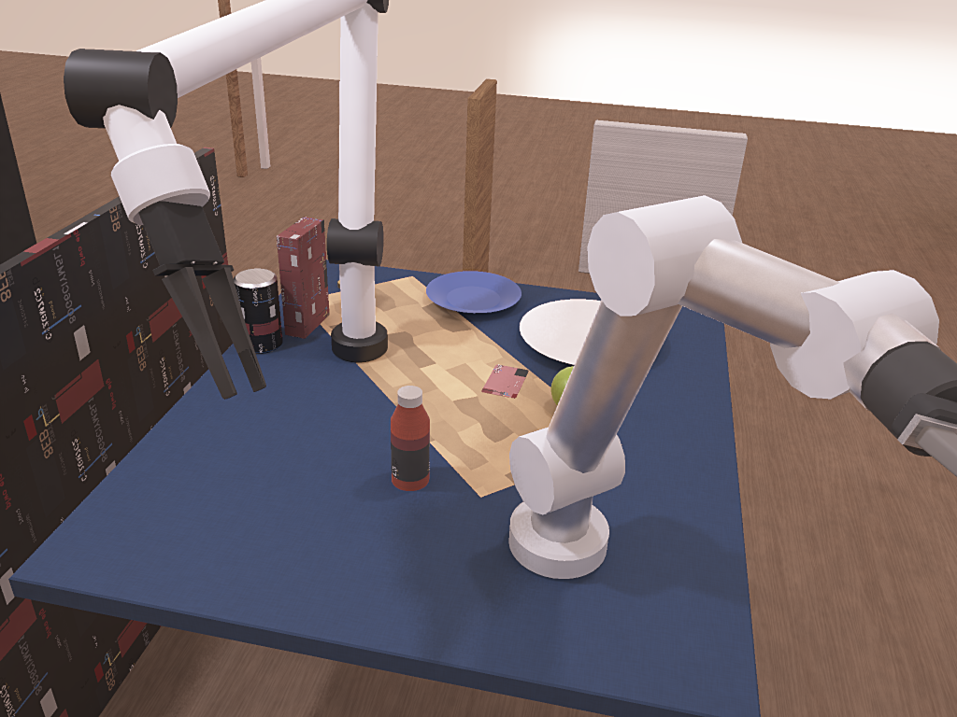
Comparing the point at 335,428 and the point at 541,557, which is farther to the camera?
the point at 335,428

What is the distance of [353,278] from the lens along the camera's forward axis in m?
1.28

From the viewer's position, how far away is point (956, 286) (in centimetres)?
321.6

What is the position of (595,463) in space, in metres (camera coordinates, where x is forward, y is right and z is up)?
(0.884, 0.122, -0.110)

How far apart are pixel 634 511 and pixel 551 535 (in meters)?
0.15

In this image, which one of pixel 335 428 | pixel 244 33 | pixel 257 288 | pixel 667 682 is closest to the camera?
pixel 667 682

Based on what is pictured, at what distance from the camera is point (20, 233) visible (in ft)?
7.80

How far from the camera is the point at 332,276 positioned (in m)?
1.60

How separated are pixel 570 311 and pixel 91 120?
902mm

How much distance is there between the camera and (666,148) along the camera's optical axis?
2902 mm

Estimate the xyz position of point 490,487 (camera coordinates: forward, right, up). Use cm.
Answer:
(107.8, 1.5, -16.5)

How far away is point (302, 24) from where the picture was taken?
1004 mm

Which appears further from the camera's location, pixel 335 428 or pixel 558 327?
pixel 558 327

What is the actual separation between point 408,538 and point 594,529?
0.711 ft

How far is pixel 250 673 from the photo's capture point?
157.7 cm

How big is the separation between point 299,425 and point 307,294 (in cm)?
27.6

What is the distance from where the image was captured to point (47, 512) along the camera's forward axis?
1.27 m

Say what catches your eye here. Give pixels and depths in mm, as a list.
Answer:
- card (505, 381): 1300 mm
- box (303, 276): 1345 mm
